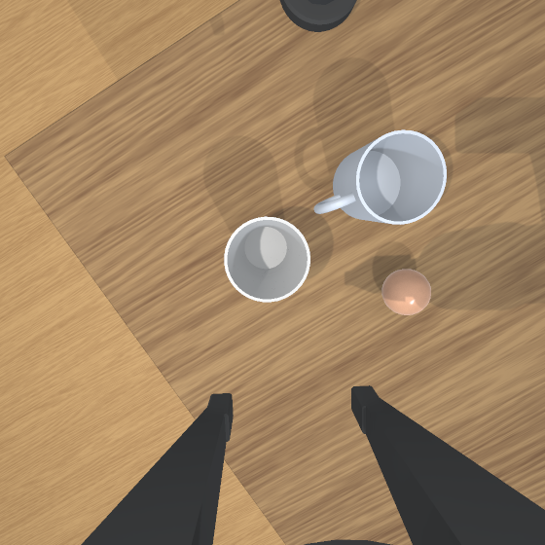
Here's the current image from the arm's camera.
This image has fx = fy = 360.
what's the real distance the mug seen at (389, 180) to the ball seen at (406, 292)
(in inches)
5.4 inches.
So how far away from us is the spot at (272, 57) in this picture, in inches?
16.2 inches.
How far away from the viewer does the mug seen at (389, 180) sit, in inches?
17.2 inches.
